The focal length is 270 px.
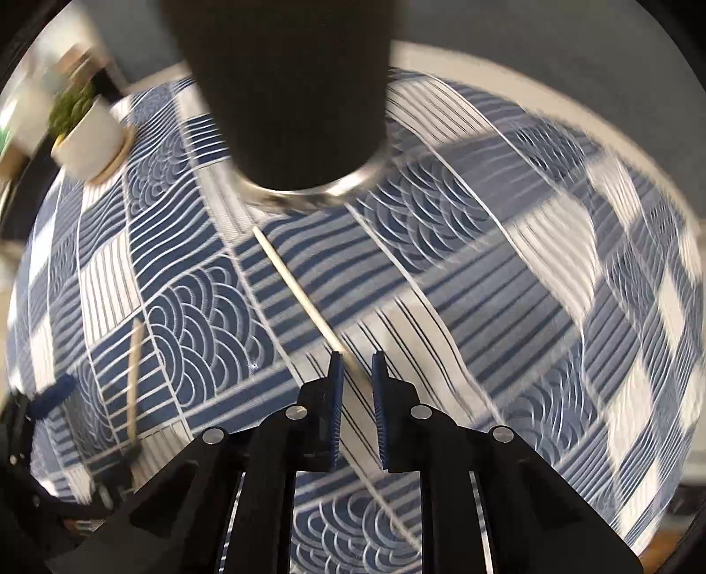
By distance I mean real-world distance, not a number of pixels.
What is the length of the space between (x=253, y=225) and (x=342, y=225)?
5.3cm

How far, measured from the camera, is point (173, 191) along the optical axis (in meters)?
0.158

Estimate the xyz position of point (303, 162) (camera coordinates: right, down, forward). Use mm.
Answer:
(-22, -60, 113)

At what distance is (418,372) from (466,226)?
88 mm

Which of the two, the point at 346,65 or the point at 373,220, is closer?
the point at 346,65

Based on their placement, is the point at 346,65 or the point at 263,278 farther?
the point at 263,278

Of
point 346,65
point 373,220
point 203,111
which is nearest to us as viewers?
point 346,65

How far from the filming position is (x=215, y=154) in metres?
0.164

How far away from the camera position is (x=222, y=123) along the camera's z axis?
0.096 metres

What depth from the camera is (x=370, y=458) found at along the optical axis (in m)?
0.118

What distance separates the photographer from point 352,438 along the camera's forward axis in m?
0.121

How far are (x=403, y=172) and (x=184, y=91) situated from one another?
10.30 inches

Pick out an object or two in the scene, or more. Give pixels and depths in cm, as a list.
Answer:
- black cup (300,88): 7.2 cm

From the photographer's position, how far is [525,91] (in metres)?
0.190

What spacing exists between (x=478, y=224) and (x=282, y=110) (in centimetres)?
12.4

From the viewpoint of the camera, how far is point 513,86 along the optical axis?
191 mm

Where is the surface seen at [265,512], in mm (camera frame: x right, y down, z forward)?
(-19, 47, 42)

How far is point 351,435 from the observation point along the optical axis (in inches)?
4.78
